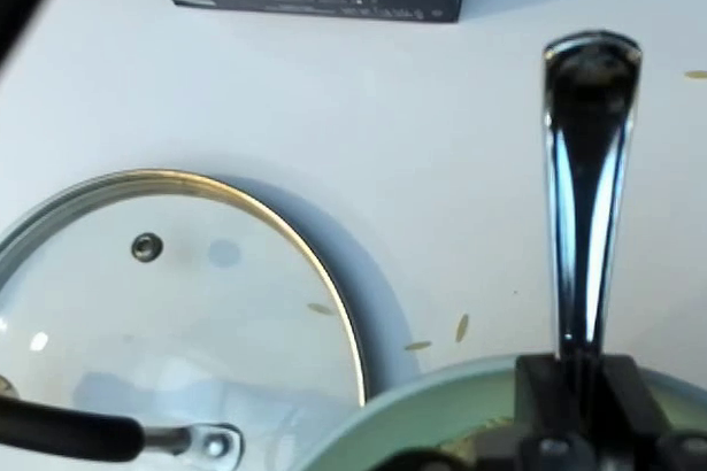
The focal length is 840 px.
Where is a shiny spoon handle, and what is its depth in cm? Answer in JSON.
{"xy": [592, 174], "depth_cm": 15.5}
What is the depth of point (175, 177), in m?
0.283
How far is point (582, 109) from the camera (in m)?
0.152
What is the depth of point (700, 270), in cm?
24.4
